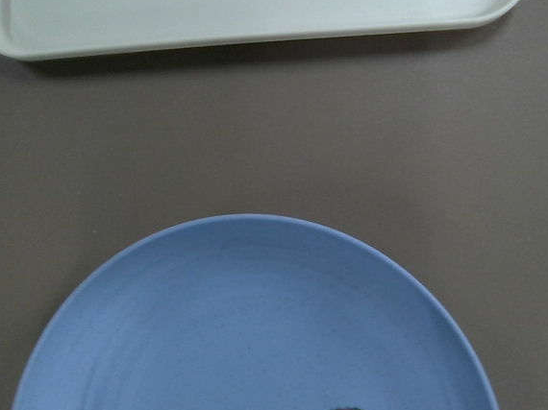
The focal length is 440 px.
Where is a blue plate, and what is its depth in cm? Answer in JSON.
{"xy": [231, 326], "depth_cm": 22.9}
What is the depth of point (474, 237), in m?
0.229
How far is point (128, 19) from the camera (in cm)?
25.5
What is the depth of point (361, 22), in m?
0.242
